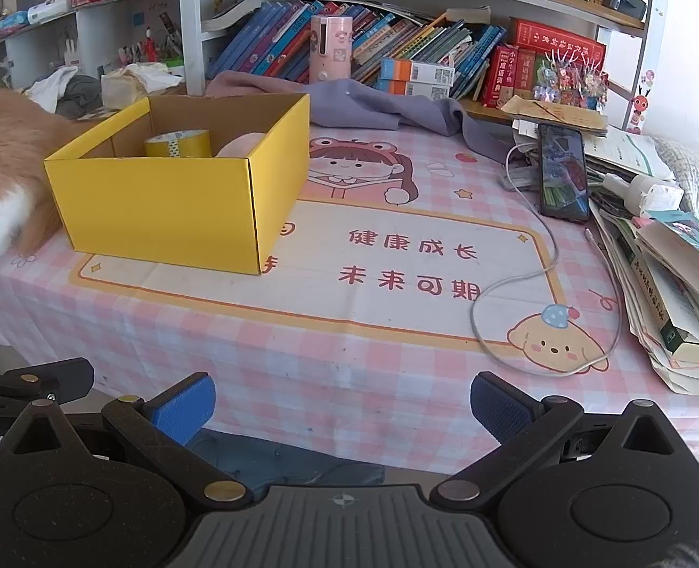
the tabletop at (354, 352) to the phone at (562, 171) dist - 420 millimeters
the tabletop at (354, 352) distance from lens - 309 millimeters
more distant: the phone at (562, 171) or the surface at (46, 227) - the phone at (562, 171)
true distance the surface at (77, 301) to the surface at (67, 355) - 143 millimeters
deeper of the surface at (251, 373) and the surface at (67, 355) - the surface at (67, 355)
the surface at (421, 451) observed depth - 358 millimeters
